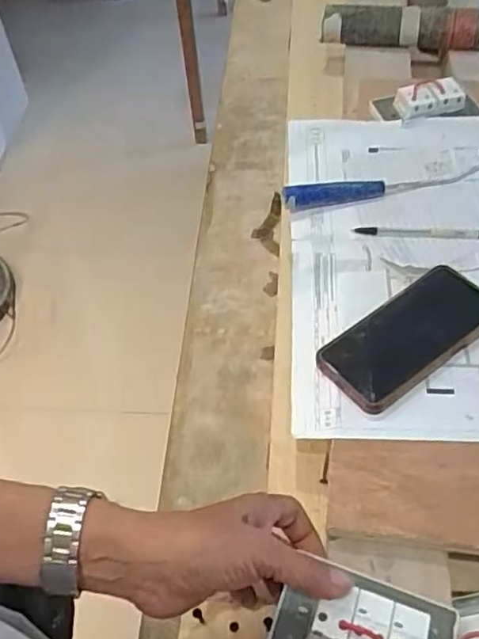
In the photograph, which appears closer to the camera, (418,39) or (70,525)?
(70,525)

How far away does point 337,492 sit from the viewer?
48.0 centimetres

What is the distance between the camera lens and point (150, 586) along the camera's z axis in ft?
1.224

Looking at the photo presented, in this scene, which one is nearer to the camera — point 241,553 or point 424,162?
point 241,553

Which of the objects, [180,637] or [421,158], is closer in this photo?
[180,637]

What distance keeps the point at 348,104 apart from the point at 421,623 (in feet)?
2.247

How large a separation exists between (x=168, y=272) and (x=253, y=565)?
187.6cm

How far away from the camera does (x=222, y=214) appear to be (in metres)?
0.815

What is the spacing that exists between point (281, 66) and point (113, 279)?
1.267 m

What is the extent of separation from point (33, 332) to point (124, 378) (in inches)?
15.00

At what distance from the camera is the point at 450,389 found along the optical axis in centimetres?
53.0

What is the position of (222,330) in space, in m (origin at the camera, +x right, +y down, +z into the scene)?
(-0.019, 0.012, 0.679)

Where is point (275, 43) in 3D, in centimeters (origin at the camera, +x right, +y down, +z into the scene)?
(6.2, -47.7, 109.2)

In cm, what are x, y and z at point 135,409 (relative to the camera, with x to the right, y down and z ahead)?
(-28.3, 24.7, 168.4)

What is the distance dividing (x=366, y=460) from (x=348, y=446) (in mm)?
18

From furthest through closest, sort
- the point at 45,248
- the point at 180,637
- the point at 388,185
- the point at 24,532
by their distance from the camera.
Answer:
the point at 45,248
the point at 388,185
the point at 180,637
the point at 24,532

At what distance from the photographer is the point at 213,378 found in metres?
0.640

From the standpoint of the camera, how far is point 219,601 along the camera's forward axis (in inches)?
18.87

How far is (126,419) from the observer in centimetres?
166.7

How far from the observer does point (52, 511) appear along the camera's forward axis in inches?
14.51

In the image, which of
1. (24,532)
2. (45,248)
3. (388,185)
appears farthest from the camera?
(45,248)

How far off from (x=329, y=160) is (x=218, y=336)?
0.257 m

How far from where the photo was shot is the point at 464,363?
0.543 meters
